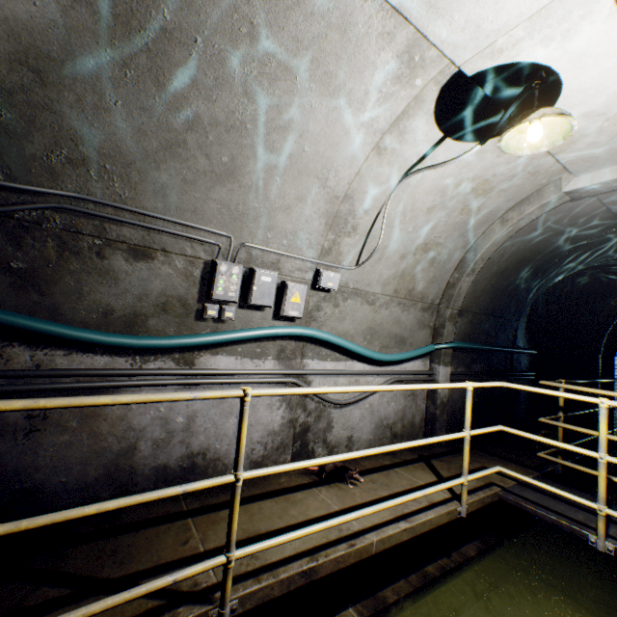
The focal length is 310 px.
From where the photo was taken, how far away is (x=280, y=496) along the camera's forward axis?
3016 millimetres

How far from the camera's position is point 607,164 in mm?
3393

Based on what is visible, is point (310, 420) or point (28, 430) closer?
point (28, 430)

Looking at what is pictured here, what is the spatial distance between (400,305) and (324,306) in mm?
1384

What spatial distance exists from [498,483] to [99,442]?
14.3 ft

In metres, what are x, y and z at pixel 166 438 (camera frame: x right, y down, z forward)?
(-1.35, 1.23, 2.93)

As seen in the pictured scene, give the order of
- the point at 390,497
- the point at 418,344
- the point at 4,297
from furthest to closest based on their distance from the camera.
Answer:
the point at 418,344 → the point at 390,497 → the point at 4,297

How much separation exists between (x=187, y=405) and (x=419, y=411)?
11.9 feet

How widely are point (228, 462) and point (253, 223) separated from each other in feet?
8.26

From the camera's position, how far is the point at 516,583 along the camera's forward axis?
349 centimetres

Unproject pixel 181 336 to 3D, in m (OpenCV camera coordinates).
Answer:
(-1.18, 0.26, 2.87)

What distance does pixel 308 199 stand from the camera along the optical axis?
3.26 metres

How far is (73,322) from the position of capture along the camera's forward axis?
2.49 metres

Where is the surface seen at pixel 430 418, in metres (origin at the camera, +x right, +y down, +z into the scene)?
(1.96, 1.78, 4.96)

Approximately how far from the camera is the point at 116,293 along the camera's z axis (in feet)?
8.69

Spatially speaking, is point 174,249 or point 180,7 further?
point 174,249

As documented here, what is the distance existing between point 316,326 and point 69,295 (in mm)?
2464

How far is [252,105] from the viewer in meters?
2.51

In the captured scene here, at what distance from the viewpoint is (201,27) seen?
80.5 inches

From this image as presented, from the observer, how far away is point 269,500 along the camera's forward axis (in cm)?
293

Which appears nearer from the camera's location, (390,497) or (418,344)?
(390,497)

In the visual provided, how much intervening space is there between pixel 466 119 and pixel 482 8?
3.63ft

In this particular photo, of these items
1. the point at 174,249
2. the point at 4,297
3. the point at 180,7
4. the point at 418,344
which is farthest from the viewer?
the point at 418,344
